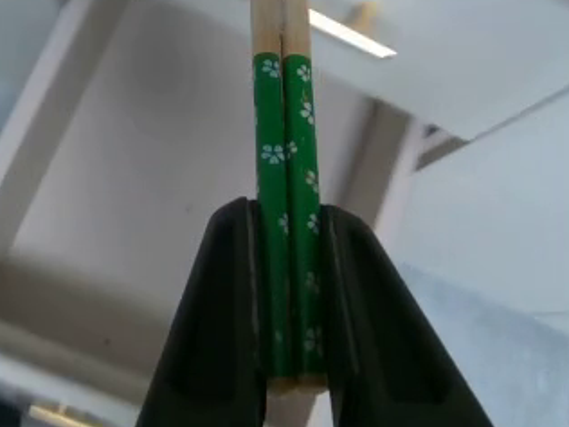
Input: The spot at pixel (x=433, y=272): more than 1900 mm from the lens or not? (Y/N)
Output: N
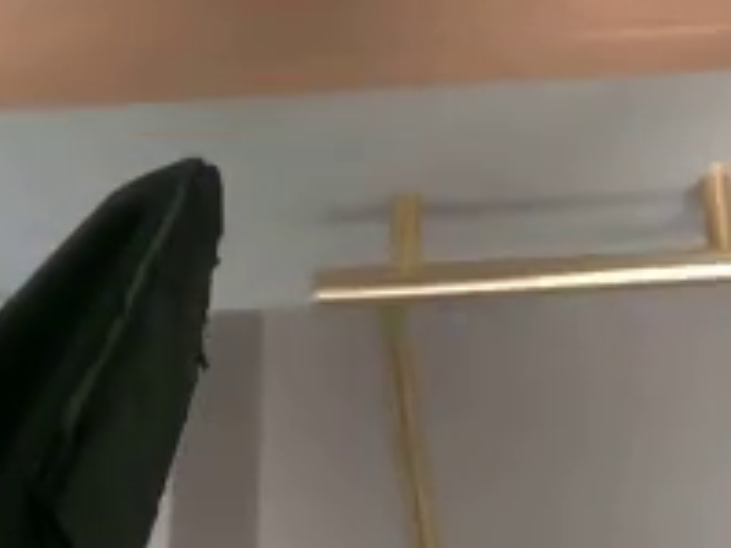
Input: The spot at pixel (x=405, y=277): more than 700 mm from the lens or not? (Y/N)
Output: N
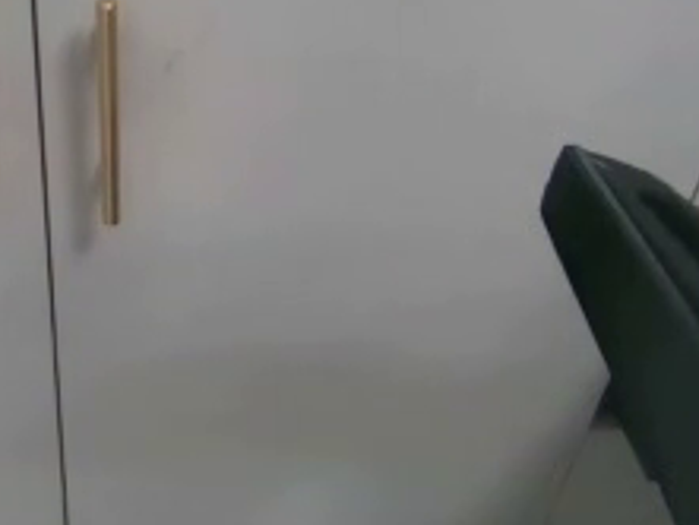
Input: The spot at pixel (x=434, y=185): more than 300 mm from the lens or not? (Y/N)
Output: Y
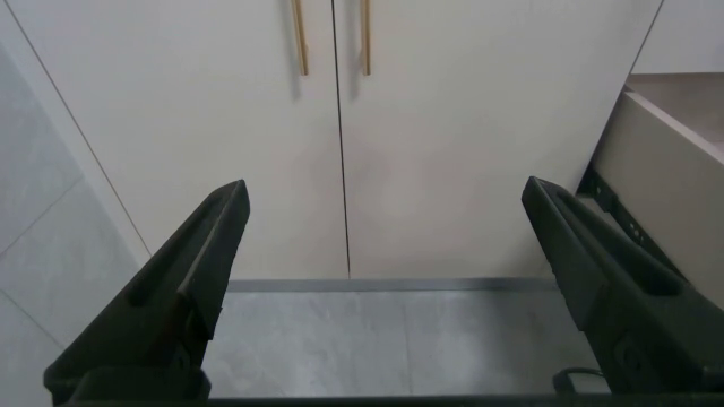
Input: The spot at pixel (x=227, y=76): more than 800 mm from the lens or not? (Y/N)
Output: N
